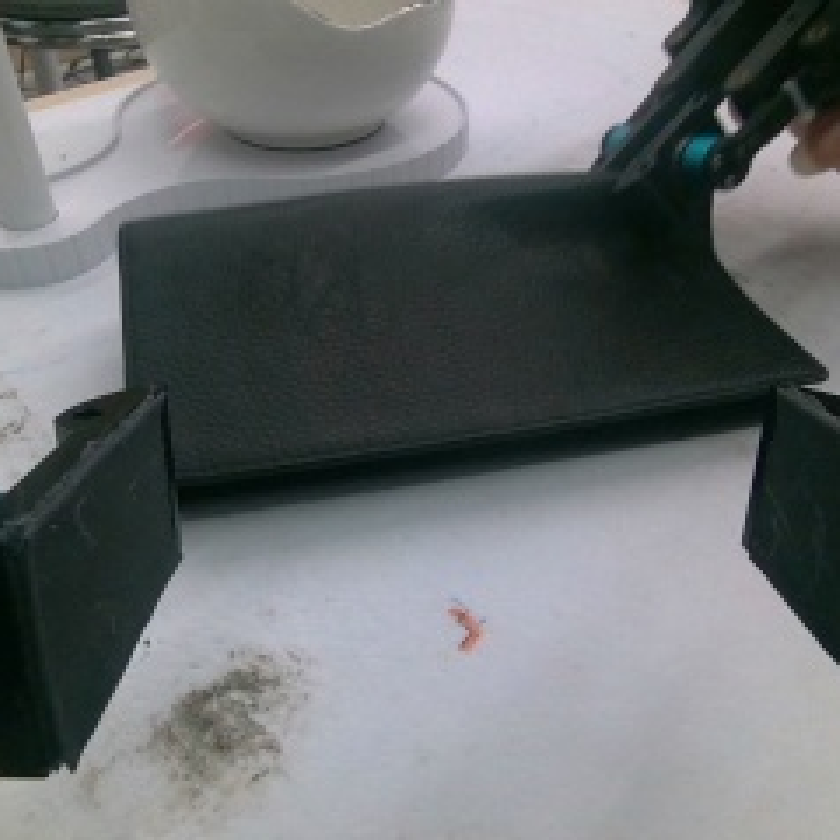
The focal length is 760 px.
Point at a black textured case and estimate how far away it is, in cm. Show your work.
Pixel: (365, 323)
Edge pixels: (128, 359), (727, 273)
Size in pixels = √((727 - 128)² + (359 - 273)²) = 605 px
Real size ≈ 19.1 cm
Depth = focal length · real size / size in pixels = 760 · 19.1 / 605 = 24.0 cm
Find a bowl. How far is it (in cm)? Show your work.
Pixel: (295, 71)
Edge pixels: (159, 73), (432, 73)
Size in pixels = 432 - 159 = 273 px
Real size ≈ 11.1 cm
Depth = focal length · real size / size in pixels = 760 · 11.1 / 273 = 30.9 cm
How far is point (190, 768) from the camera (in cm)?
14.5
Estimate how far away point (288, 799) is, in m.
0.14
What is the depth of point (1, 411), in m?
0.22
